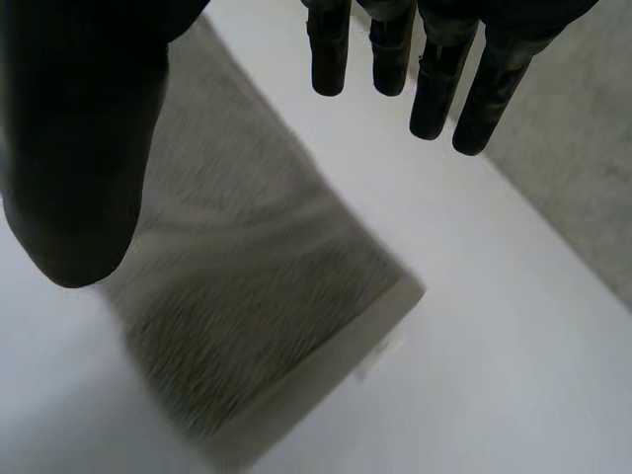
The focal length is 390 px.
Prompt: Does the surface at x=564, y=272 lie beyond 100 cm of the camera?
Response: No

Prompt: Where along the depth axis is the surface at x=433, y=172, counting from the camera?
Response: ~50.0 cm

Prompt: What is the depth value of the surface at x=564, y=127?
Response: ~53.6 cm

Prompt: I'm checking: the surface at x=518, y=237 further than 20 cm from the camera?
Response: Yes

